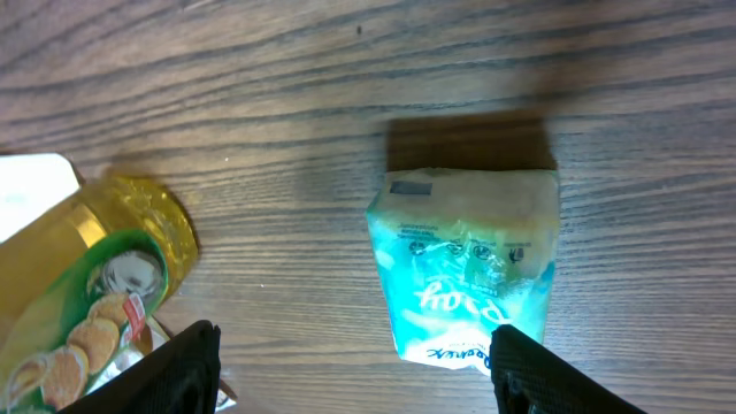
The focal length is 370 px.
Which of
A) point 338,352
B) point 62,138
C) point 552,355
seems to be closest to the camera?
point 552,355

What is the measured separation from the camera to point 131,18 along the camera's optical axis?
110mm

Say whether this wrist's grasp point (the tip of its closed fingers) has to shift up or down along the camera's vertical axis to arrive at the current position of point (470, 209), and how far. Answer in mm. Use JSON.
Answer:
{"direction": "up", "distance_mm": 34}

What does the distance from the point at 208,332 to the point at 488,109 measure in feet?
0.301

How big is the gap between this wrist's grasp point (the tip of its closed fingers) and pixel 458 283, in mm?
32

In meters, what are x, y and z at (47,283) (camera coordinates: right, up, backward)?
(-0.099, -0.024, -0.115)

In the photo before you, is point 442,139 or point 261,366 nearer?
point 442,139

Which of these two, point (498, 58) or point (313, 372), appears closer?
point (498, 58)

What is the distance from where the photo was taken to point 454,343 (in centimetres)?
12.5

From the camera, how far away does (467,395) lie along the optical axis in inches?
7.81

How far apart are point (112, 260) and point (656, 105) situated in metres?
0.172

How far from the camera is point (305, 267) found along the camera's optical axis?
0.540 ft

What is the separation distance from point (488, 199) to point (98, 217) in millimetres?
137

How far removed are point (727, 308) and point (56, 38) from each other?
23.8cm

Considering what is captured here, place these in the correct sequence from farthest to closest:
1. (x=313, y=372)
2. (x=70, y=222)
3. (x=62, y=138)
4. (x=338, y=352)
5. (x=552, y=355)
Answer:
(x=313, y=372) → (x=338, y=352) → (x=62, y=138) → (x=70, y=222) → (x=552, y=355)

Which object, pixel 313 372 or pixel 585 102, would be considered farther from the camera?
pixel 313 372

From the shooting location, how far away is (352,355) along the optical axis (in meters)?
0.202

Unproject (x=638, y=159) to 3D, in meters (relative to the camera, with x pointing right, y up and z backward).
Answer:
(0.074, 0.012, -0.100)

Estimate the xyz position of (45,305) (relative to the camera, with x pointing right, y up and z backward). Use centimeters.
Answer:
(-9.7, -3.0, -11.2)

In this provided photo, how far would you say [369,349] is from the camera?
194mm

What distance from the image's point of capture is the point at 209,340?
9.0cm

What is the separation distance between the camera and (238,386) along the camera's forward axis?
0.894 ft

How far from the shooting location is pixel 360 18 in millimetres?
95

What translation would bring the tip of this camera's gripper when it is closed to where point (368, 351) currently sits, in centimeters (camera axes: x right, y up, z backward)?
(0.2, -4.2, -10.1)

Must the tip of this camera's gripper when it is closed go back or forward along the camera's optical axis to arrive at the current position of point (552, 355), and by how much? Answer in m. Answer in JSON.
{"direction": "back", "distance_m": 0.021}

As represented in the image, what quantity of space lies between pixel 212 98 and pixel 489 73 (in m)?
0.086

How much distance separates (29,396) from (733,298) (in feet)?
0.718
